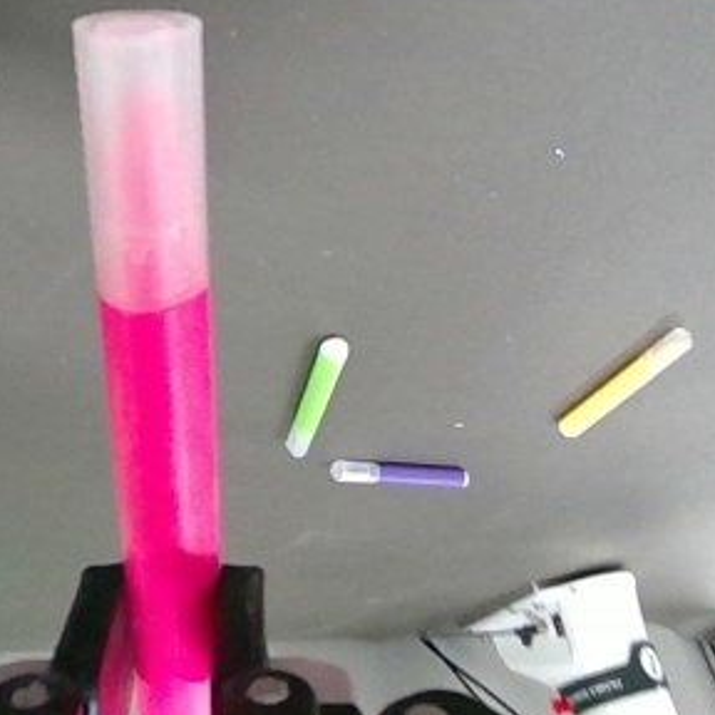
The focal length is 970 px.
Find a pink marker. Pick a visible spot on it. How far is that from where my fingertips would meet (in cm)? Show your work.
Where the fingertips would meet: at (175, 665), depth ≈ 16.4 cm
Pink marker: at (137, 60), depth ≈ 10.7 cm
Ahead = object depth - fingertip depth = 10.7 - 16.4 = -5.7 cm
Right of the fingertips ≈ -0.1 cm
Down from the fingertips ≈ -8.9 cm
Distance = √(ahead² + right² + down²) = √((-5.7)² + (-0.1)² + (-8.9)²) = 10.6 cm
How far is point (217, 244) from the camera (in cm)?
43.4
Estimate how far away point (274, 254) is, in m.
0.45
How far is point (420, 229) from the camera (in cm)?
45.8
